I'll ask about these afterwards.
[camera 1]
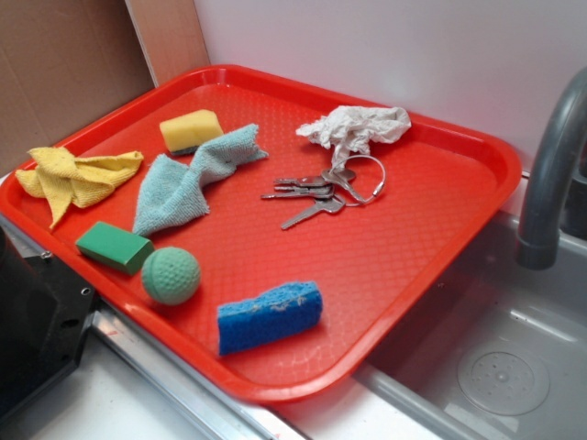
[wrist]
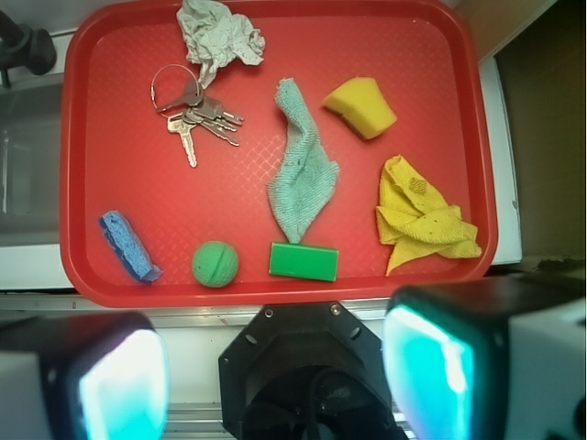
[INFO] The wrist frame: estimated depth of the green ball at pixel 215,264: 25 centimetres
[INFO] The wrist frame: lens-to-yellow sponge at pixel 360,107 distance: 26 centimetres
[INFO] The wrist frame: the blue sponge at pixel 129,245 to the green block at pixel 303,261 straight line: 15 centimetres
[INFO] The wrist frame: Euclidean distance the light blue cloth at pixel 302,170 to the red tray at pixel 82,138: 21 centimetres
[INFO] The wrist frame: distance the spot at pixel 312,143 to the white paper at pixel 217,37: 13 centimetres
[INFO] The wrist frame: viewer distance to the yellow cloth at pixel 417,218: 26 centimetres
